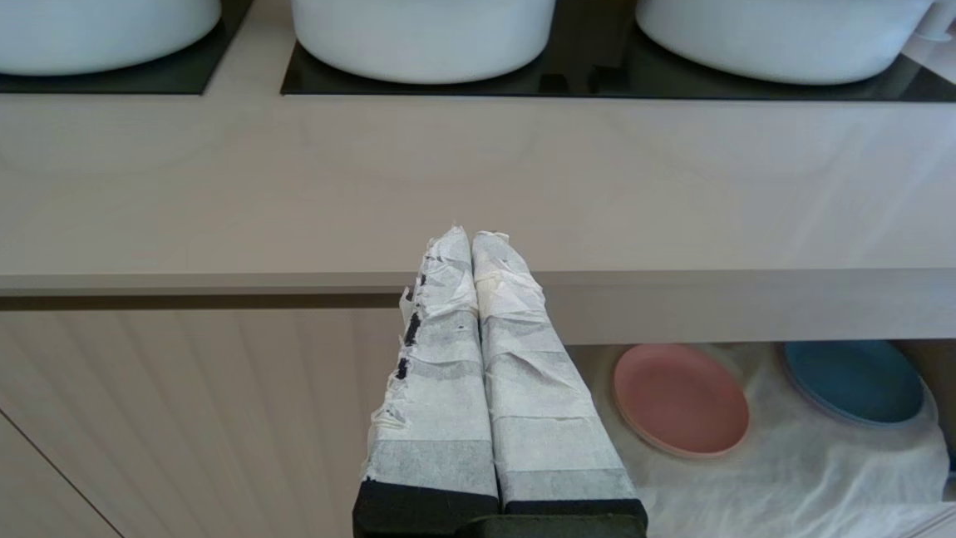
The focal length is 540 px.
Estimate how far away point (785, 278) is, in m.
0.423
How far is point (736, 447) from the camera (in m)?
0.746
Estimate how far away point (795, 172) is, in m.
0.510
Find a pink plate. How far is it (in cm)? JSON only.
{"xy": [680, 397], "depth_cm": 81.4}
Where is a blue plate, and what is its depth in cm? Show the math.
Position in the image: (854, 374)
Edges: (795, 383), (921, 383)
Size in pixels = 921 - 795 = 126 px
Actual size ~ 18.8 cm
Distance from the camera = focal length * actual size / size in pixels = 540 * 18.8 / 126 = 80.6 cm
